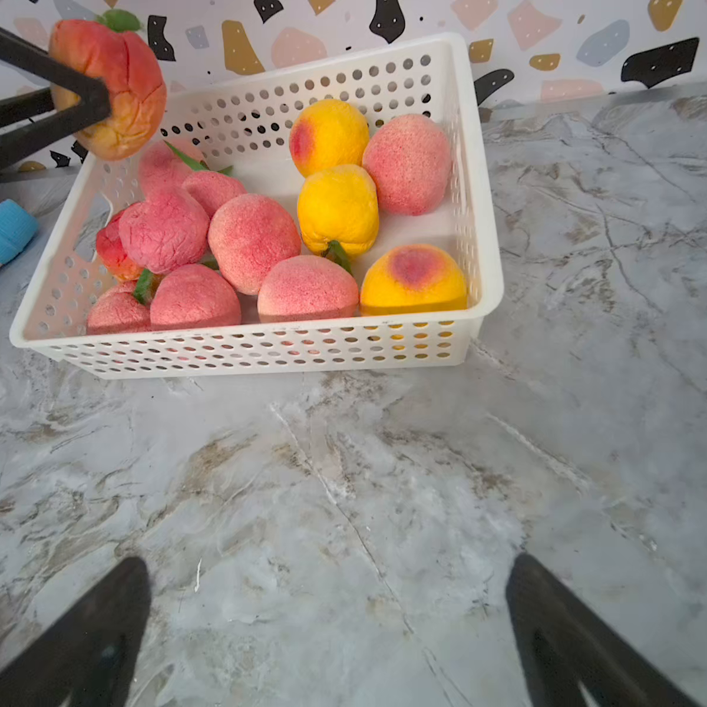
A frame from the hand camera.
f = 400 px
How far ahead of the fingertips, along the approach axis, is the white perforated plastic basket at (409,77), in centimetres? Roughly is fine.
35
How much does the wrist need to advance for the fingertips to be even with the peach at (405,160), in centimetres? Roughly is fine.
27
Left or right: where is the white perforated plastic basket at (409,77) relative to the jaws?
right
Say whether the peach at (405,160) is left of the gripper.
No
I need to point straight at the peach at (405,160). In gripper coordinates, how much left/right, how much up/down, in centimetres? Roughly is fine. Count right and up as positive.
6, 7
